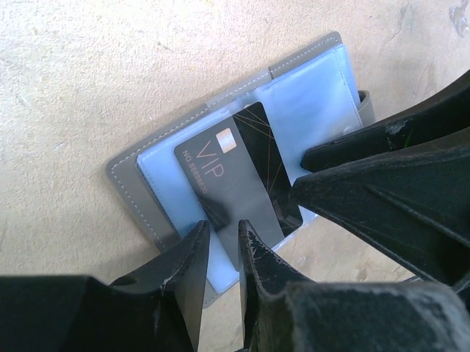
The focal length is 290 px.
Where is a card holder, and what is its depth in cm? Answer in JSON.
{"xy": [307, 93], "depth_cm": 16.4}
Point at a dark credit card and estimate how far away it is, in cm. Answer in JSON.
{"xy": [222, 174], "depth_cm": 14.8}
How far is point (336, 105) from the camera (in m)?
0.175
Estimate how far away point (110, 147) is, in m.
0.129
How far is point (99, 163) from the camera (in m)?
0.128
